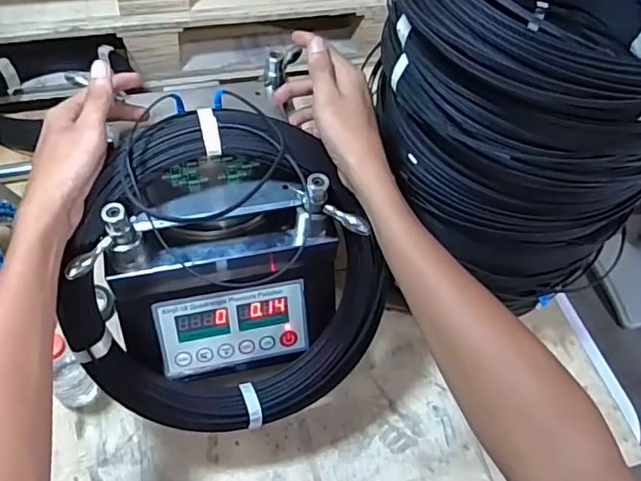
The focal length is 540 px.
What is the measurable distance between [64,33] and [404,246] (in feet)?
2.577

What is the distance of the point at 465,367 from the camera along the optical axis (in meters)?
0.394

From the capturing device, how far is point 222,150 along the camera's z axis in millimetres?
465

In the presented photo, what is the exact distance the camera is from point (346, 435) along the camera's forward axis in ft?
2.149

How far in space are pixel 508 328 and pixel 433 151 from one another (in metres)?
0.219

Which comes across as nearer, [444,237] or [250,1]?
[444,237]

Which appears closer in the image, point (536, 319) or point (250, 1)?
point (536, 319)

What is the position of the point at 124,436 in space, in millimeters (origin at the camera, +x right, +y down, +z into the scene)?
(-231, 231, 628)

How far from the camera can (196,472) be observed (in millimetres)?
610

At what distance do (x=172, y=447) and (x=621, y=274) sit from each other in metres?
1.587

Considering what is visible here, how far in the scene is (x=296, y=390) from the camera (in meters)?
0.546

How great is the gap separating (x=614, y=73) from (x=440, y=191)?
19.8cm

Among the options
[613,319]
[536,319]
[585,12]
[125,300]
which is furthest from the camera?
[613,319]

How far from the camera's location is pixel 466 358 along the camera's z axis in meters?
0.394

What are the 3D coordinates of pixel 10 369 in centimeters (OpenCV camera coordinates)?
(-19.3, 8.0, 32.8)

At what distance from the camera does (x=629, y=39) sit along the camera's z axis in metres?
0.621

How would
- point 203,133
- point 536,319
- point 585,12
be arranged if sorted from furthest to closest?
point 536,319 > point 585,12 > point 203,133

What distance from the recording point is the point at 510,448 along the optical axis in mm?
366

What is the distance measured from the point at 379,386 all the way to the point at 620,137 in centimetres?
39.5

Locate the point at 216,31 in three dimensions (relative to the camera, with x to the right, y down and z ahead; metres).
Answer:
(-0.216, -0.434, 1.117)

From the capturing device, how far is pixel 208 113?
0.473m

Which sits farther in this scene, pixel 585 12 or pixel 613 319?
pixel 613 319

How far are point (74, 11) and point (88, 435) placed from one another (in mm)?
700
